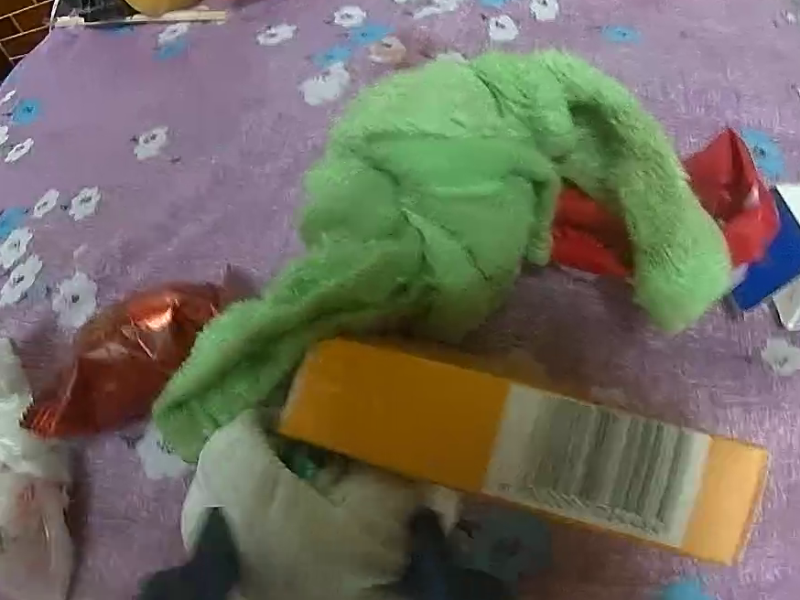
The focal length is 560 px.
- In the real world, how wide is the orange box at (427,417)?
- 2.4 cm
